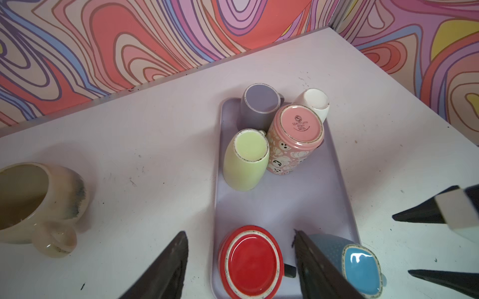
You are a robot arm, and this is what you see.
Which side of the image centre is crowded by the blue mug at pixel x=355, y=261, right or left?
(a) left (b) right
(b)
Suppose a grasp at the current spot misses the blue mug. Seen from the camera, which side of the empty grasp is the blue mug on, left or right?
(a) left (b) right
(b)
